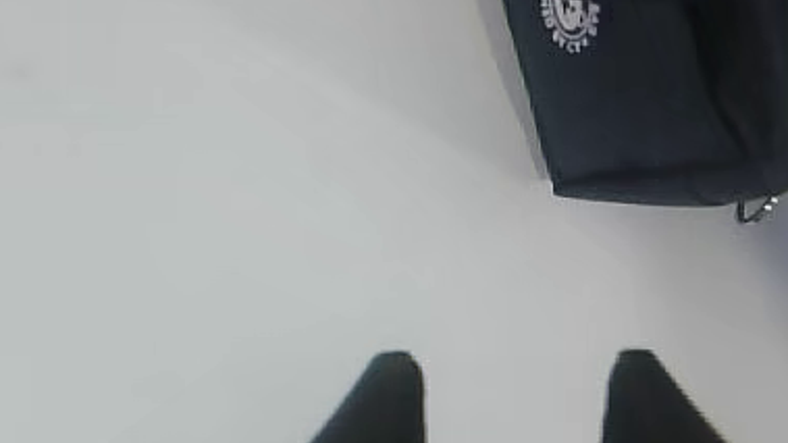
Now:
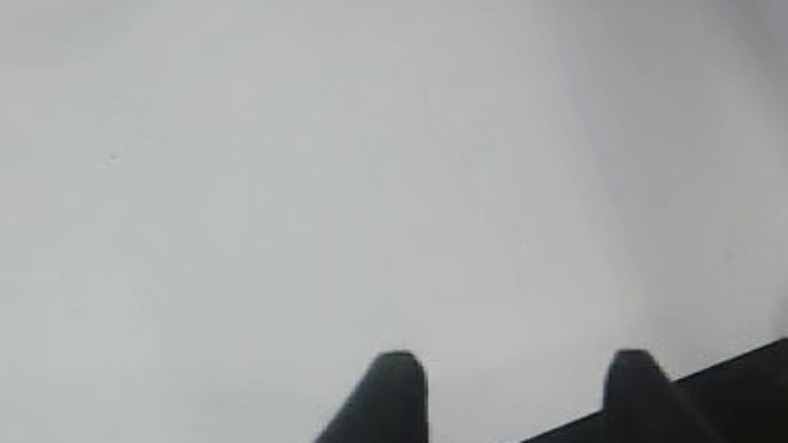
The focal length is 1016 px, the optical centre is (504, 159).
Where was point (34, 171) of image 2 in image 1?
[65, 417]
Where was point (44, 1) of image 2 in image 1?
[80, 252]
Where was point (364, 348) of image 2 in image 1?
out of view
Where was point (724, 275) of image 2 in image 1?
out of view
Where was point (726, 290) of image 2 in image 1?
out of view
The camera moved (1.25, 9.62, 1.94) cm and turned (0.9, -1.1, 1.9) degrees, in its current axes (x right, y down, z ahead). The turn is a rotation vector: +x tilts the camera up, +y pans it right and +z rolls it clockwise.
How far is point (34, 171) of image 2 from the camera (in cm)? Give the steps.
Match in image 1: (65, 417)
Lens distortion: small
Corrected for the turn = (65, 417) rotated by (-0.9, 1.1, -1.9) degrees = (95, 446)
Shift in y = 446 − 171 = 275 px
Pixels from centre = 446 − 159 = 287 px
Depth = (focal length × move down − pixels from centre × move ahead) ÷ shift = (1016 × 9.62 − 287 × 1.94) ÷ 275 = (9773.92 − 556.78) ÷ 275 = 9217.14 ÷ 275 = 33.5 cm
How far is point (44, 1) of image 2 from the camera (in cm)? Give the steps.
Match in image 1: (80, 252)
Lens distortion: small
Corrected for the turn = (80, 252) rotated by (-0.9, 1.1, -1.9) degrees = (106, 281)
Shift in y = 281 − 1 = 280 px
Pixels from centre = 281 − 159 = 122 px
Depth = (focal length × move down − pixels from centre × move ahead) ÷ shift = (1016 × 9.62 − 122 × 1.94) ÷ 280 = (9773.92 − 236.68) ÷ 280 = 9537.24 ÷ 280 = 34.1 cm
